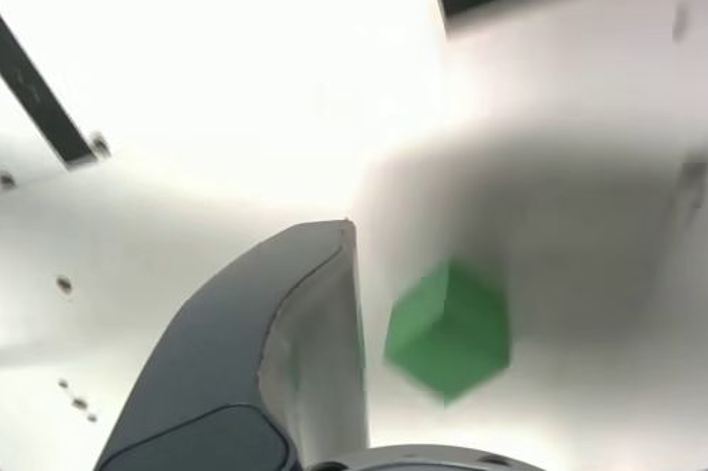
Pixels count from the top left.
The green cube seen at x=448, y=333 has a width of 0.059 m.
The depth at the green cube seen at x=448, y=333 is 0.235 m.
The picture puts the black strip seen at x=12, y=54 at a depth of 0.237 m.
